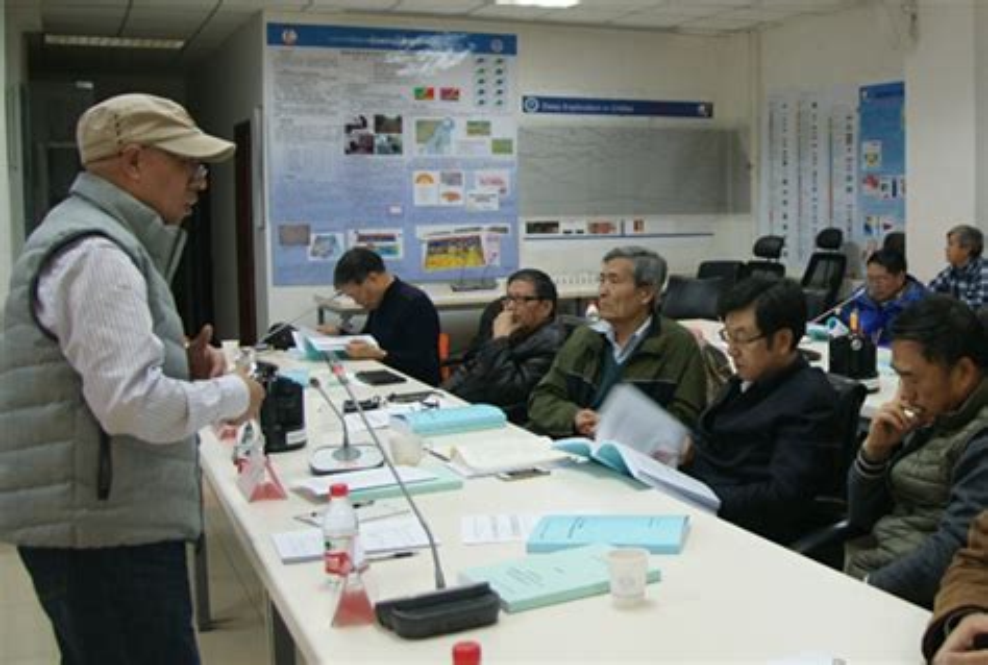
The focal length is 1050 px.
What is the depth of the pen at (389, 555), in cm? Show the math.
Edge pixels: (367, 558), (416, 553)
True span across the line of sight ≈ 9.4 cm
Span in the image = √((416 − 367)² + (558 − 553)²) = 49 px
Depth = focal length × true span ÷ span in the image = 1050 × 9.4 ÷ 49 = 201.4 cm
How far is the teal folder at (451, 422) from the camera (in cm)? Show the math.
Edge pixels: (407, 425), (504, 414)
True span across the line of sight ≈ 30.2 cm
Span in the image = √((504 − 407)² + (425 − 414)²) = 98 px
Depth = focal length × true span ÷ span in the image = 1050 × 30.2 ÷ 98 = 323.6 cm
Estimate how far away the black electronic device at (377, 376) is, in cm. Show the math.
Edge pixels: (357, 379), (403, 376)
True span across the line of sight ≈ 18.4 cm
Span in the image = √((403 − 357)² + (379 − 376)²) = 46 px
Depth = focal length × true span ÷ span in the image = 1050 × 18.4 ÷ 46 = 420.0 cm
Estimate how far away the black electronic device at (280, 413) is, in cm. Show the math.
Edge pixels: (279, 373), (284, 451)
True span across the line of sight ≈ 22.1 cm
Span in the image = √((284 − 279)² + (451 − 373)²) = 78 px
Depth = focal length × true span ÷ span in the image = 1050 × 22.1 ÷ 78 = 297.5 cm
